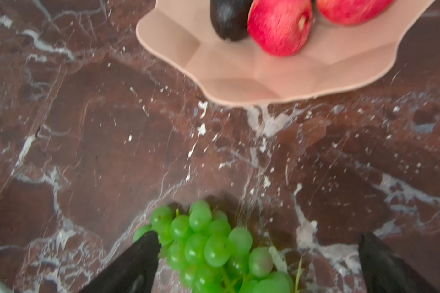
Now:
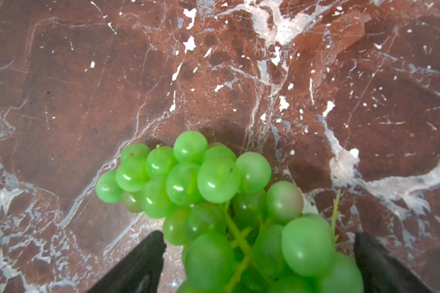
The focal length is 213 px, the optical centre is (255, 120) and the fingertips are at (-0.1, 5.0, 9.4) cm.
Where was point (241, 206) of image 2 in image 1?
[232, 263]
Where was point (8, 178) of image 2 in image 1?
[65, 221]
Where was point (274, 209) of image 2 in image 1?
[253, 269]
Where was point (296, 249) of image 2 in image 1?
out of view
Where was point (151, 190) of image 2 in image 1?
[174, 251]
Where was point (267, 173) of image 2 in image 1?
[250, 243]
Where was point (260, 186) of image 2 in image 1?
[244, 252]
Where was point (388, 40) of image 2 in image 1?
[341, 141]
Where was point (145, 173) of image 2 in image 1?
[169, 234]
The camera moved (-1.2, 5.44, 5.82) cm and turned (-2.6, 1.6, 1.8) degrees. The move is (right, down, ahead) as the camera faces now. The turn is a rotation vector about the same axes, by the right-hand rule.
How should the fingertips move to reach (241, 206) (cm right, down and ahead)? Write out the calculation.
Same point in image 1: (232, 263)
Lens distortion: small, but non-square pixels can throw off triangulation
Depth ≈ 9.8 cm
Right of the camera ≈ -0.6 cm
Down from the camera ≈ 3.7 cm
Offset = (right, down, depth) − fingertips = (-0.6, 3.7, 9.8) − (-0.1, 5.0, 9.4) = (-0.5, -1.3, 0.4) cm
Between the fingers? maybe
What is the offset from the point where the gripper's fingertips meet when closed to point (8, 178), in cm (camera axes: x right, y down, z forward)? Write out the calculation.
Same point in image 1: (65, 221)
Lens distortion: small
Without the rotation = (65, 221) rotated by (2.6, -1.6, -1.8) degrees = (61, 218)
Shift in x = 61 − 8 = 53 px
Pixels from centre = 61 − 255 = -194 px
Depth = (focal length × move right − pixels from centre × move ahead) ÷ shift = (213 × (-1.2) − (-194) × 5.82) ÷ 53 = (-255.6 − (-1129.08)) ÷ 53 = 873.48 ÷ 53 = 16.5 cm
Right of the camera ≈ -19.3 cm
Down from the camera ≈ 4.2 cm
Offset = (right, down, depth) − fingertips = (-19.3, 4.2, 16.5) − (-0.1, 5.0, 9.4) = (-19.2, -0.8, 7.1) cm
Between the fingers? no
